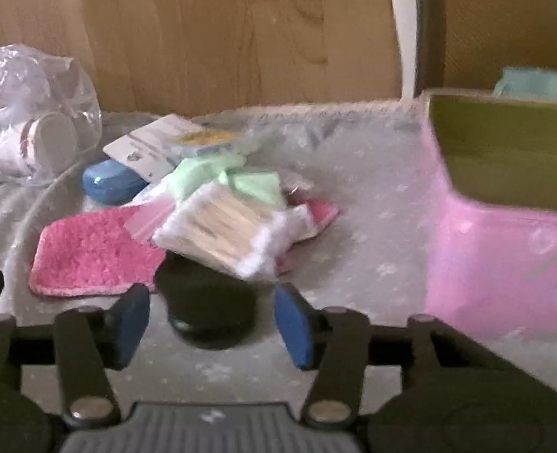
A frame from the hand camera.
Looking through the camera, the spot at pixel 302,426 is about 57 millimeters away.
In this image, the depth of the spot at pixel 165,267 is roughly 226 millimeters.
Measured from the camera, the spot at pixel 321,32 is 451 millimeters away.
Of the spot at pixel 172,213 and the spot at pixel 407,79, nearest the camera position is the spot at pixel 172,213.
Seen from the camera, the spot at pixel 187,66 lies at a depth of 478 millimeters.
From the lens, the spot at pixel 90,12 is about 438 millimeters away.
